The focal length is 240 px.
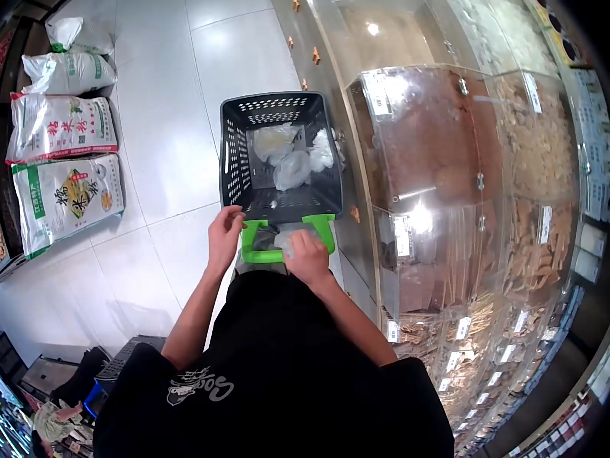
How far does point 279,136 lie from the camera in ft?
3.454

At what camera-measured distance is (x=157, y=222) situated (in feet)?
4.157

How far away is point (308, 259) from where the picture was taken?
47.3cm

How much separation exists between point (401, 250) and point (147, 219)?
1432 millimetres

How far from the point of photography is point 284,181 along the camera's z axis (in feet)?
3.556

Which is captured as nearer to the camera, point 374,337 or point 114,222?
point 374,337

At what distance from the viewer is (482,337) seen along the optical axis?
62.4 cm

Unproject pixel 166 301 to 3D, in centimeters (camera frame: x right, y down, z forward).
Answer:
(-98.2, 51.0, 140.5)

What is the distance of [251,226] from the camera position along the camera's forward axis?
650 millimetres

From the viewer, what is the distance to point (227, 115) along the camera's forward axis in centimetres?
77.5

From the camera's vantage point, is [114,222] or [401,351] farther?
[114,222]

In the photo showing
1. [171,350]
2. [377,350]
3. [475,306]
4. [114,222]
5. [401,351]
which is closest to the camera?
[171,350]

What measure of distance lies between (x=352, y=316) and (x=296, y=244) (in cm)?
19.0

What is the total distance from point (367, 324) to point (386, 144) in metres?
0.390

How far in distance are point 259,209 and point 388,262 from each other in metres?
0.468

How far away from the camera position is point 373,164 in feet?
2.033

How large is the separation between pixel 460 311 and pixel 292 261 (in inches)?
22.63

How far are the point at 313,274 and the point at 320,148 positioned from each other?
467 millimetres

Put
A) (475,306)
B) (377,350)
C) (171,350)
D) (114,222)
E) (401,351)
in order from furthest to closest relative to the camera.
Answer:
(114,222)
(401,351)
(475,306)
(377,350)
(171,350)

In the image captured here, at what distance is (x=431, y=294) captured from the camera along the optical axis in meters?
0.604

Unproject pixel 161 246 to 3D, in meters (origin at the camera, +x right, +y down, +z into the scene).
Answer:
(-0.924, 0.103, 1.308)

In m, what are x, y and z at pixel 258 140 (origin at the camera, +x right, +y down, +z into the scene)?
(-0.219, -0.434, 1.070)

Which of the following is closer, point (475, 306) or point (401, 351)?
point (475, 306)
